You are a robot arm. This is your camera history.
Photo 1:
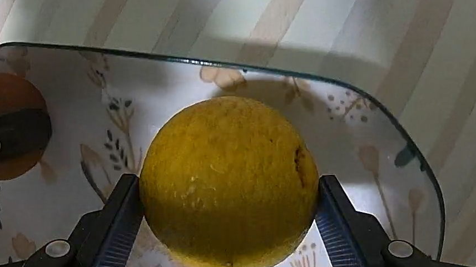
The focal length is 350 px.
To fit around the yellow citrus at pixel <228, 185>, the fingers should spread 54 mm.
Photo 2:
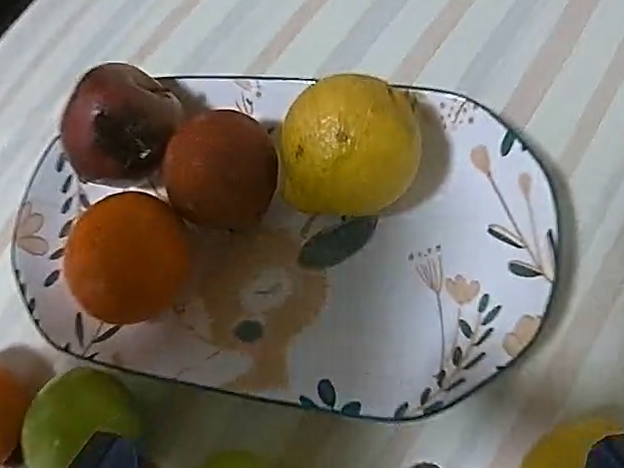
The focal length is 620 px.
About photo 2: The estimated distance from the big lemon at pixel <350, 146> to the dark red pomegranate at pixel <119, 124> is 112 mm.
